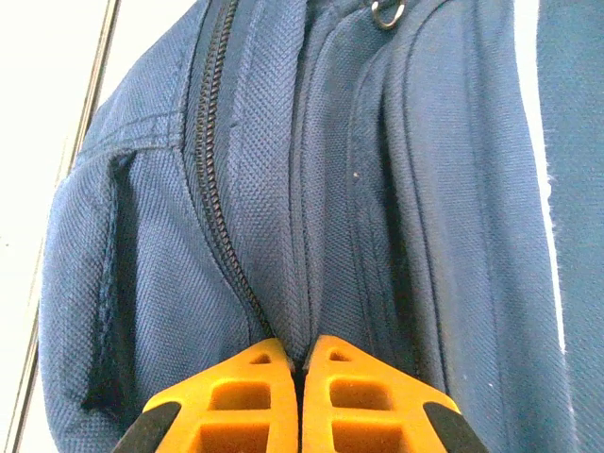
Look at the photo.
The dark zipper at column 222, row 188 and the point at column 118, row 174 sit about 3.0cm from each other.
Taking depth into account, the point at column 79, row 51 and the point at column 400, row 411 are 16.8cm apart.
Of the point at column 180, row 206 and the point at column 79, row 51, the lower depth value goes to the point at column 180, row 206.
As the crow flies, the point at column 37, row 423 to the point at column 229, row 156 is 13.5cm.
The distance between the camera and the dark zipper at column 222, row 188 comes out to 9.5cm.
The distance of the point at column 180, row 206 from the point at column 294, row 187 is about 3.1cm.
